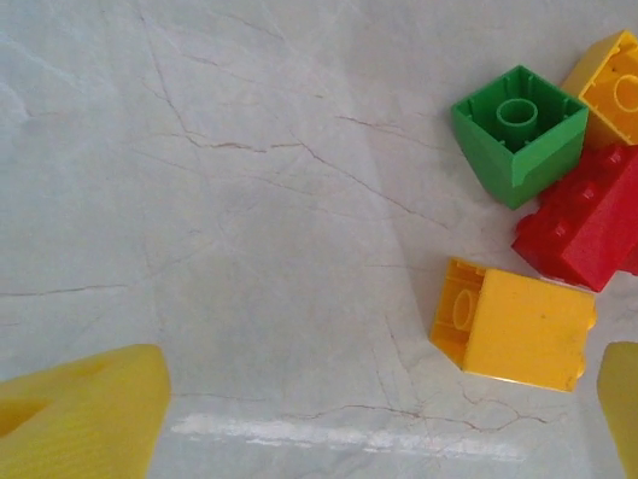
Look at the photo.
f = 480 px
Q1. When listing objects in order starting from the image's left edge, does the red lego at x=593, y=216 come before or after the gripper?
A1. After

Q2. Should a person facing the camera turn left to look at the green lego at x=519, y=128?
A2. Yes

